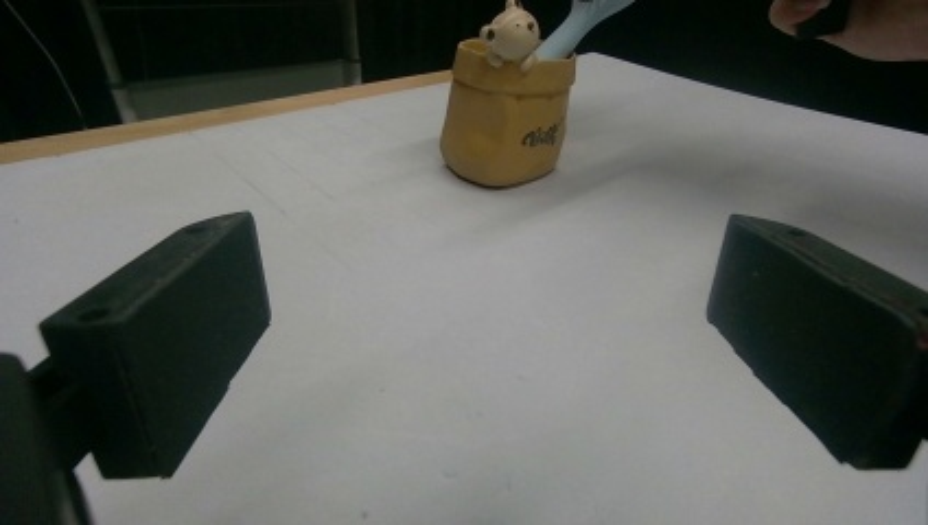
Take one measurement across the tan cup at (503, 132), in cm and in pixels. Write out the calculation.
Real span ≈ 7.3 cm
Opposite edges: (494, 187), (515, 64)
Apparent span = √((515 − 494)² + (187 − 64)²) = 125 px
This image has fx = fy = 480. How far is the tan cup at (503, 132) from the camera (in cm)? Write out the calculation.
Depth = focal length × real span / apparent span = 480 × 7.3 / 125 = 28.0 cm
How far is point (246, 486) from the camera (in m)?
0.139
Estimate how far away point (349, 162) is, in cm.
32.5
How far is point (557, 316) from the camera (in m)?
0.211
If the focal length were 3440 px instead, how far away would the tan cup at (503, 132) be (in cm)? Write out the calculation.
Depth = focal length × real span / apparent span = 3440 × 7.3 / 125 = 200.9 cm
